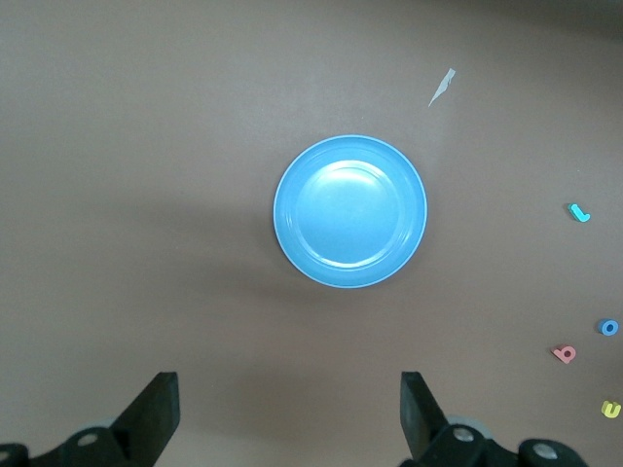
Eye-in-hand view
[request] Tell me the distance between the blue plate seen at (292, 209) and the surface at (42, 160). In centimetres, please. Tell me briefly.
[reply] About 31.9 centimeters apart.
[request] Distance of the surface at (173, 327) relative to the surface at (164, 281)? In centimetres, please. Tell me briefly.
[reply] The distance is about 6.6 centimeters.
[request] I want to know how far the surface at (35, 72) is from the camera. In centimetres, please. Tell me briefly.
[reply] Its depth is about 45.0 centimeters.
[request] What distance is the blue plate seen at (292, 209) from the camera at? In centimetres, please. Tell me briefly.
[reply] Looks like 48.9 centimeters.
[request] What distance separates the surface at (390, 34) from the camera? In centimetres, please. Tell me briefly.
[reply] 46.7 centimeters from the camera.
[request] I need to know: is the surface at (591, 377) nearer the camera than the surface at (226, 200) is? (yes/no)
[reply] no
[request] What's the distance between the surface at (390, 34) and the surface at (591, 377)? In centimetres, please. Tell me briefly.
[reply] Approximately 58.4 centimeters.
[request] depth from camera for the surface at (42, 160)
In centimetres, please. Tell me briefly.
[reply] It's about 46.8 centimeters away.
